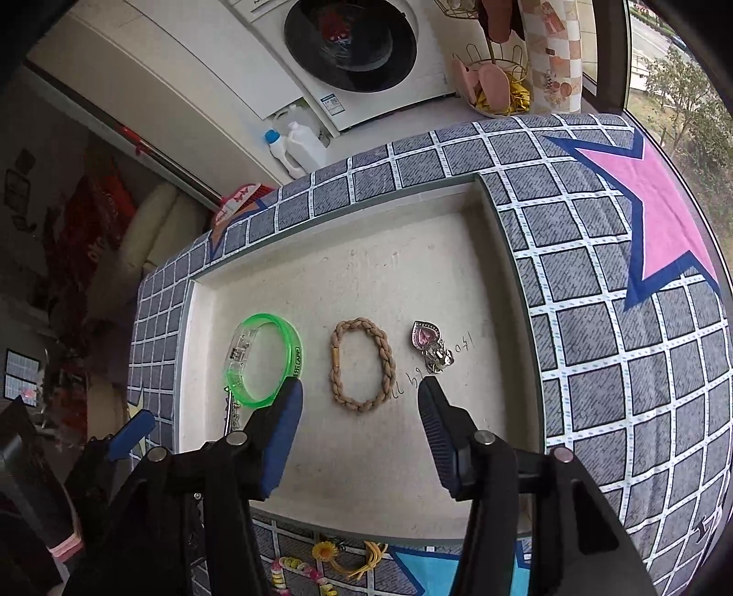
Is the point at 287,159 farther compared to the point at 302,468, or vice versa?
the point at 287,159

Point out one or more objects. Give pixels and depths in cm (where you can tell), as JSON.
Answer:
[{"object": "braided bracelet", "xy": [361, 364]}, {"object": "green bangle", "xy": [264, 359]}, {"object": "cloth", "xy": [618, 366]}, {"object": "pink heart pendant", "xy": [425, 336], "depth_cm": 16.6}]

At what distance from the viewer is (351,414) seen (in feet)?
0.58

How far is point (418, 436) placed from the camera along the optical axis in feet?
0.51

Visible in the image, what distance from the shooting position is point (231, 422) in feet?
0.71

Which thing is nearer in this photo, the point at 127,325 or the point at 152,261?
the point at 152,261

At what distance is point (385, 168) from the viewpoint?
226 mm

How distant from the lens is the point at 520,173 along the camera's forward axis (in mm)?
172

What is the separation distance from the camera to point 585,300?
132 mm

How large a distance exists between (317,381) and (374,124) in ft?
4.24

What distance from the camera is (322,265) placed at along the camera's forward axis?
226mm

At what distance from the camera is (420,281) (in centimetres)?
18.4

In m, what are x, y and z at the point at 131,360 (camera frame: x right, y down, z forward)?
(-0.400, 0.084, 0.373)

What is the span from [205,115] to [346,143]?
2.152ft

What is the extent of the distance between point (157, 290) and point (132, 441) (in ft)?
0.98

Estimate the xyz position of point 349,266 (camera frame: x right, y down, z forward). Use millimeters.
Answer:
(-7, -36, 213)

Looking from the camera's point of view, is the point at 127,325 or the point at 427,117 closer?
the point at 427,117
